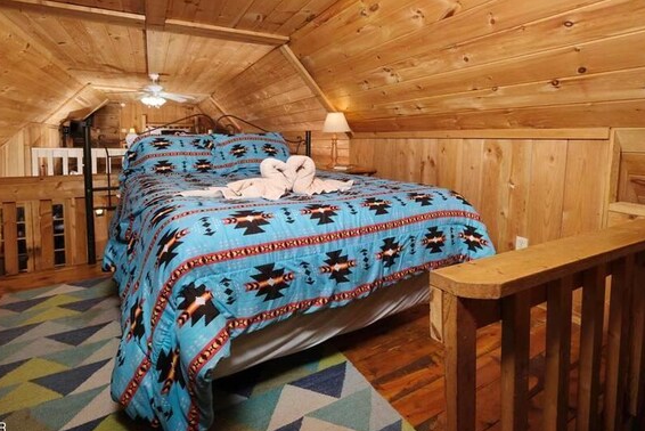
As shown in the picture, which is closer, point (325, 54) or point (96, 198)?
point (325, 54)

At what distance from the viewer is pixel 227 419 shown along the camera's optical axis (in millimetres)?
1427

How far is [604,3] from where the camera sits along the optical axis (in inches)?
57.8

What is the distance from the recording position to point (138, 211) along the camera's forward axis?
71.7 inches

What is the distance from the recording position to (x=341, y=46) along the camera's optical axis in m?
2.83

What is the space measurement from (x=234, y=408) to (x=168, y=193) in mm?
992

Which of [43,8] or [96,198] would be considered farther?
[96,198]

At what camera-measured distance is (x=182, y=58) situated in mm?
4091

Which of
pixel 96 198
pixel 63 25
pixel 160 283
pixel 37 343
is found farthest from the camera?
pixel 96 198

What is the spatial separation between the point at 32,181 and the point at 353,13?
2.53 metres

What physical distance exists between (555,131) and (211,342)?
6.65ft

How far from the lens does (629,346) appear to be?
115cm

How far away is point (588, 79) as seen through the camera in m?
1.75

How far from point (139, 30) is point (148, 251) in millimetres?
2458

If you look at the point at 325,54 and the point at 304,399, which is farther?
the point at 325,54

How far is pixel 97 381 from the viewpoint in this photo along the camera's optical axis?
161 centimetres

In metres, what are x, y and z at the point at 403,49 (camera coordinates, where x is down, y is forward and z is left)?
(-1.03, 2.41, -0.50)

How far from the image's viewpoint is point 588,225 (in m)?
2.05

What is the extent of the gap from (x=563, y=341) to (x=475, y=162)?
1.93 meters

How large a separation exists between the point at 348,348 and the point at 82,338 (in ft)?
4.31

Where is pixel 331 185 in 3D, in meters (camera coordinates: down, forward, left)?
(-0.16, 2.12, -0.05)

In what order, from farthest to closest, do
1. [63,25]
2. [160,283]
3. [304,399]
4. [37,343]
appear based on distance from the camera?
1. [63,25]
2. [37,343]
3. [304,399]
4. [160,283]

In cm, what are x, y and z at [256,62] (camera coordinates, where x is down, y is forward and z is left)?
(-161, 407, 69)
